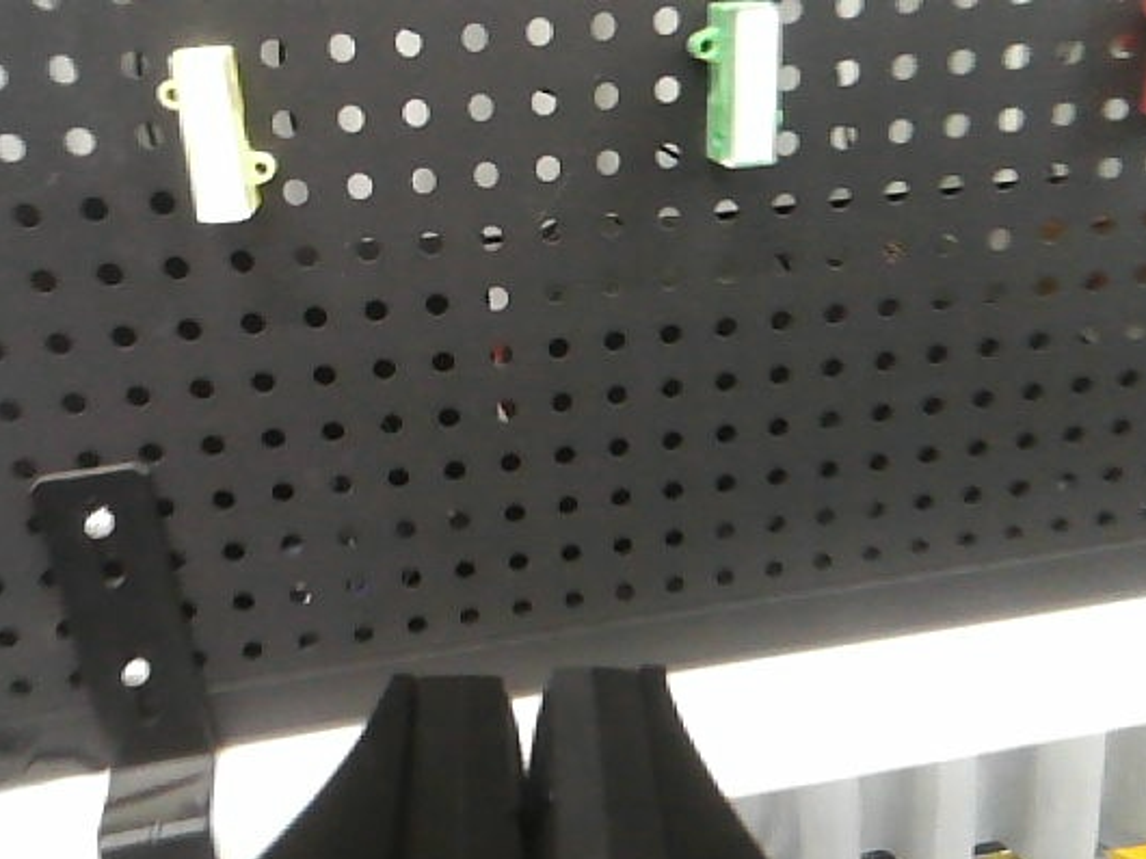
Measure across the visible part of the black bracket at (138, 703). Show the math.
Physical size ~ 3.0 cm
Edge pixels: (96, 712), (204, 691)
Size in the image = sqrt((204 - 96)**2 + (712 - 691)**2) = 110 px
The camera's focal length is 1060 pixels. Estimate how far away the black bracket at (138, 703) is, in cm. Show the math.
Distance from the camera = focal length * physical size / size in the image = 1060 * 3.0 / 110 = 28.9 cm
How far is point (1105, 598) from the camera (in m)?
0.35
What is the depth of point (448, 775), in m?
0.09
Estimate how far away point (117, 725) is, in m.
0.30
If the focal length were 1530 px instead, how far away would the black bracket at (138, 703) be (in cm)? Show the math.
Distance from the camera = focal length * physical size / size in the image = 1530 * 3.0 / 110 = 41.7 cm
